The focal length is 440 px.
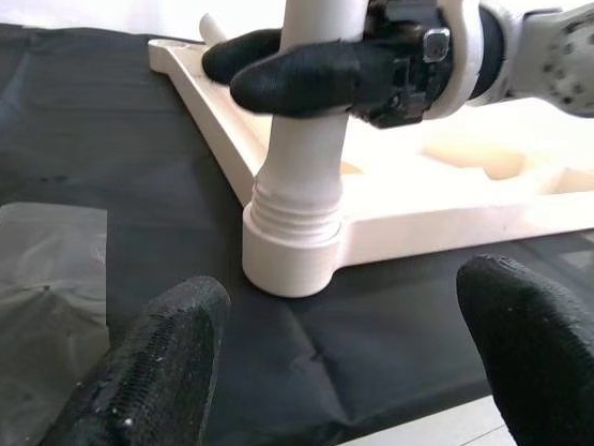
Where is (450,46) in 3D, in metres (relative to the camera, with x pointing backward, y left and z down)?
(-0.195, -0.069, -0.080)

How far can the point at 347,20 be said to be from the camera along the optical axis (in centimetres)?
17.6

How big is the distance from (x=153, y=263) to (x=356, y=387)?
0.13m

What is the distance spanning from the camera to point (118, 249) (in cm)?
25.3

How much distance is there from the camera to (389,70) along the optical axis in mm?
182

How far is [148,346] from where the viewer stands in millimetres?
70

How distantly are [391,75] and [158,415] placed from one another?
0.531 feet

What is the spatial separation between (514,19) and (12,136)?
36.7 cm

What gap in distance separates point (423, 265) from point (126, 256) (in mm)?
189

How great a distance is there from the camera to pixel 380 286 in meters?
0.27

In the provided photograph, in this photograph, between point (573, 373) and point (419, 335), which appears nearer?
point (573, 373)

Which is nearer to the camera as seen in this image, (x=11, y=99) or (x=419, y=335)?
(x=419, y=335)

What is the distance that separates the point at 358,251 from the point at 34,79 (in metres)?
0.42

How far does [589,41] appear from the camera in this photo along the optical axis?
20.6 cm

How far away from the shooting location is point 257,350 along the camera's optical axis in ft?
0.69

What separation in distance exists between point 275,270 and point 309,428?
8.0cm

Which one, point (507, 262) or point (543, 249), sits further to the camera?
point (543, 249)

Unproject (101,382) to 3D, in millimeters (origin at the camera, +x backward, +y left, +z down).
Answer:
(-63, 28, 23)

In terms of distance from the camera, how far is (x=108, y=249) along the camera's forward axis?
25.1cm

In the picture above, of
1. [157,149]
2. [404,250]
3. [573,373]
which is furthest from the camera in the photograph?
[157,149]

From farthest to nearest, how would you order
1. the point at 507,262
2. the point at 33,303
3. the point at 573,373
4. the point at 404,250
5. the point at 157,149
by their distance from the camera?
the point at 157,149, the point at 404,250, the point at 33,303, the point at 507,262, the point at 573,373

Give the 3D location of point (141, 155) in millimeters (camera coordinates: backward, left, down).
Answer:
(-361, 127, -54)

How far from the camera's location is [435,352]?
231mm
